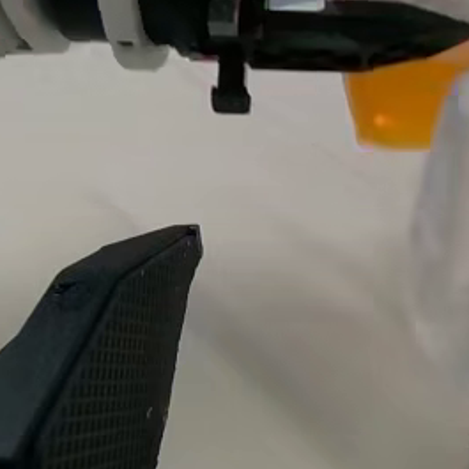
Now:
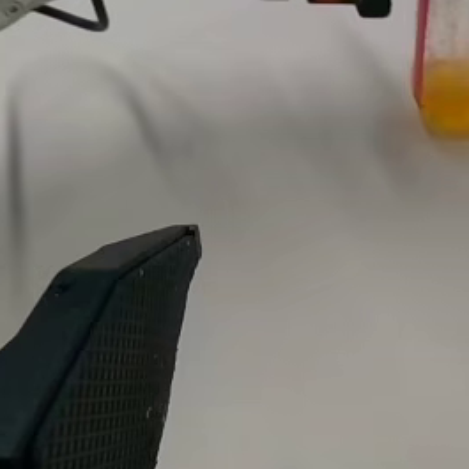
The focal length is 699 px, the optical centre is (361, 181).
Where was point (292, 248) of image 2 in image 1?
[23, 315]
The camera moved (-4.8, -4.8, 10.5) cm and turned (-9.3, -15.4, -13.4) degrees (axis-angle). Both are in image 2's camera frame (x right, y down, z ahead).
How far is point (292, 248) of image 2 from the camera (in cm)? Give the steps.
In image 1: (23, 315)
Lens distortion: small
Corrected for the turn = (23, 315) rotated by (9.3, 15.4, 13.4) degrees = (227, 141)
Disparity in y = 141 - 248 = -107 px
Pixels from centre = 141 - 181 = -40 px
Depth = (focal length × move down - pixels from centre × move ahead) / disparity = (699 × (-4.8) - (-40) × 10.5) / (-107) = (-3355.2 - (-420)) / (-107) = -2935.2 / (-107) = 27.4 cm
